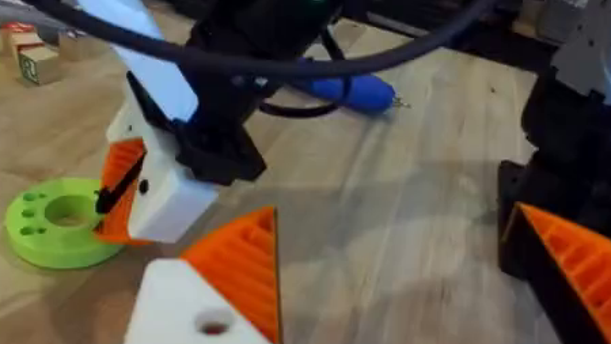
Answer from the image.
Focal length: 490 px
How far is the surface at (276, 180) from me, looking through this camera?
Roughly 48.3 centimeters
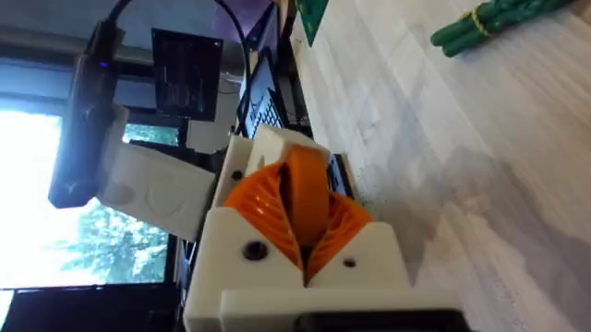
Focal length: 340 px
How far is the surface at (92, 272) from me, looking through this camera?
Roughly 265.0 centimeters
